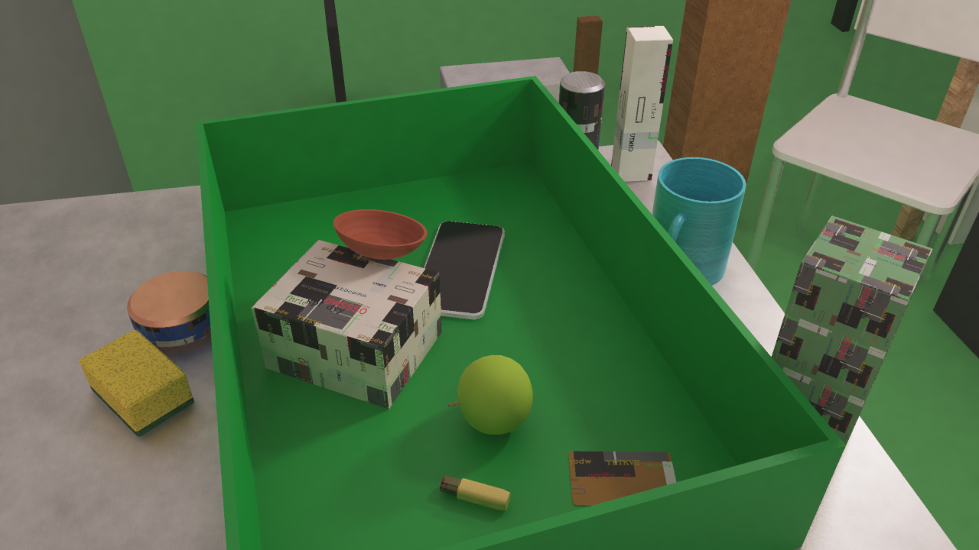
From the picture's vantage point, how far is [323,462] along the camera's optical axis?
2.198ft

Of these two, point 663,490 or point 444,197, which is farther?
point 444,197

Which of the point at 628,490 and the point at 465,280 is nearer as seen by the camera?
the point at 628,490

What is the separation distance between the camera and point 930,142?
2.04 m

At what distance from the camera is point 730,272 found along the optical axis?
876 millimetres

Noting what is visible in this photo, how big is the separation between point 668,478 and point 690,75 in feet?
5.65

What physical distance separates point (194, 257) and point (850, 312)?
0.67 metres

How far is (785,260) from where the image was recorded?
2410 millimetres

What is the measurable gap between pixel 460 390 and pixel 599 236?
0.28 metres

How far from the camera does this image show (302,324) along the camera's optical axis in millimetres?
692

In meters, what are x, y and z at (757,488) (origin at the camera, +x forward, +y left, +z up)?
(0.537, -0.179, -0.143)

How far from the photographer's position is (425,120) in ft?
3.17

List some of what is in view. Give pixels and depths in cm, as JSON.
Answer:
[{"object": "can", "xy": [171, 308], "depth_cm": 77.2}, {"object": "phone", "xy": [465, 266], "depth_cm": 86.4}]

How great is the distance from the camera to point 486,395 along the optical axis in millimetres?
653

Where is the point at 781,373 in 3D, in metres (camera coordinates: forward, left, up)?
(0.590, -0.214, -0.073)

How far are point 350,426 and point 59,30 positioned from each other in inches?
62.57

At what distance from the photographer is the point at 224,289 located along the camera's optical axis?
732mm

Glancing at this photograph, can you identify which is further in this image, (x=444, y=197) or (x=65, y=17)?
(x=65, y=17)
